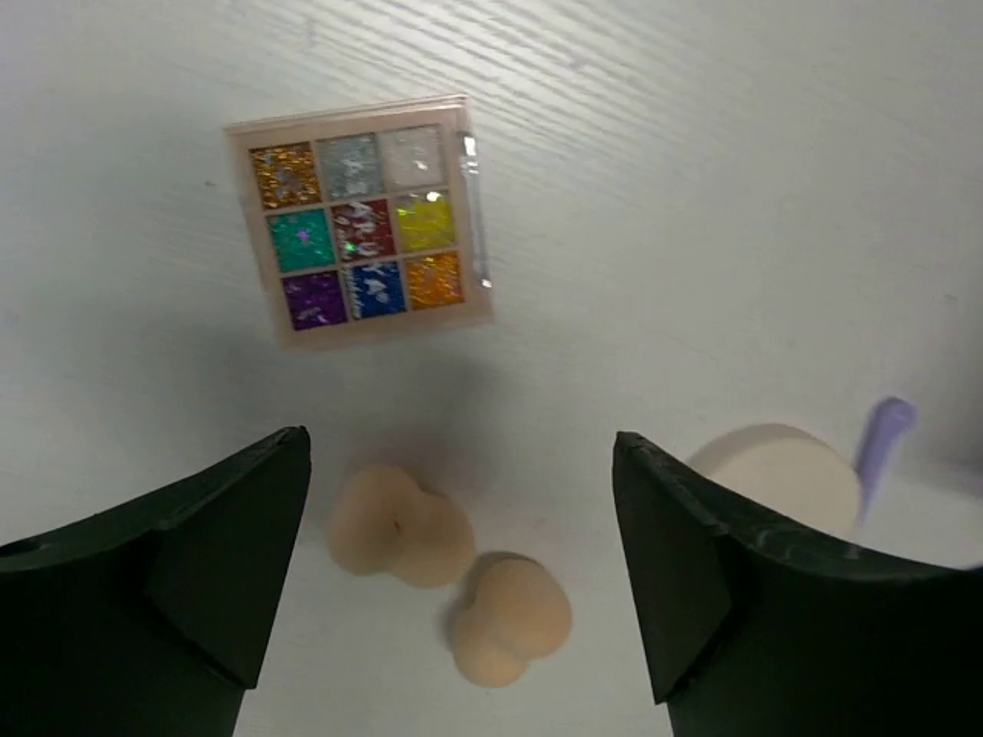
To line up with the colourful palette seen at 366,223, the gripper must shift left.
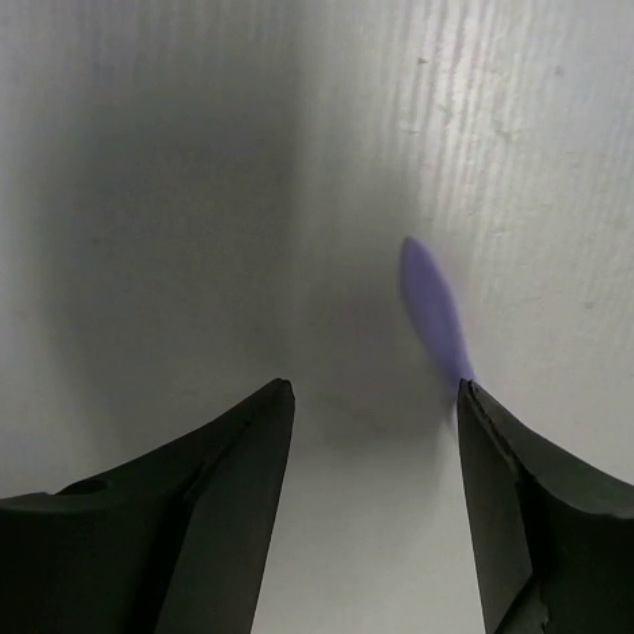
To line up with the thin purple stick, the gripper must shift right.
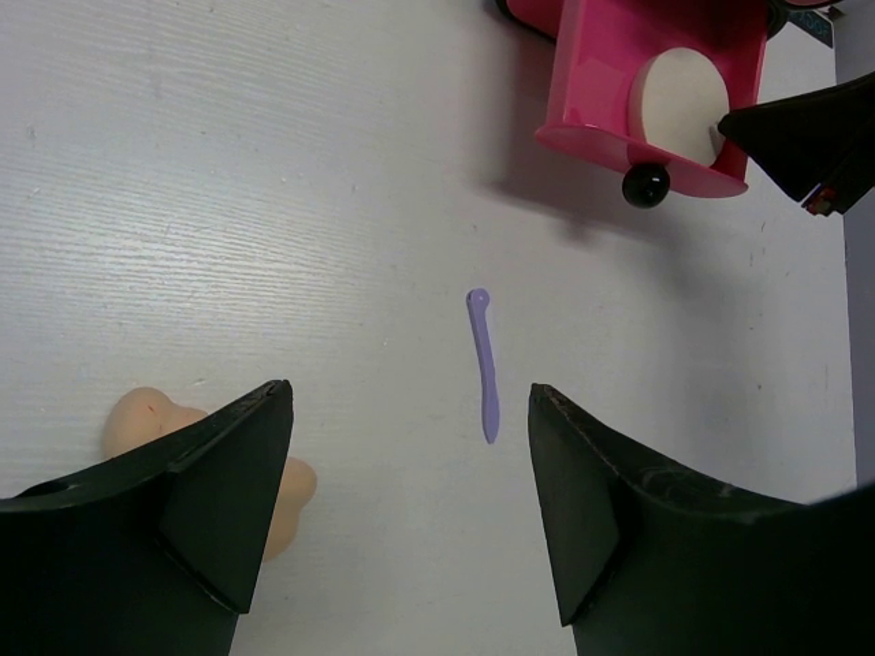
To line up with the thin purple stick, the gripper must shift right.
